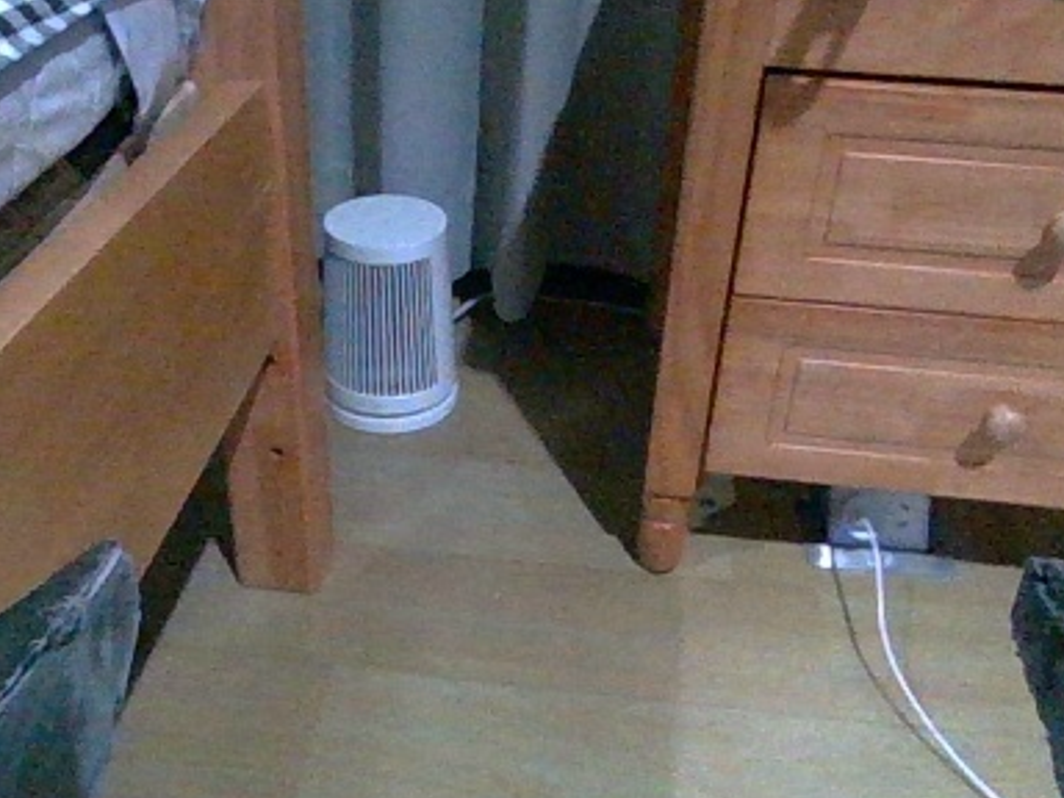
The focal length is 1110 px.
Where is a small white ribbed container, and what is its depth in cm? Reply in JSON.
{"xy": [386, 272], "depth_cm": 93.0}
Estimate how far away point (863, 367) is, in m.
0.73
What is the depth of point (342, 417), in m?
1.01
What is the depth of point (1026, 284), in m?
0.67
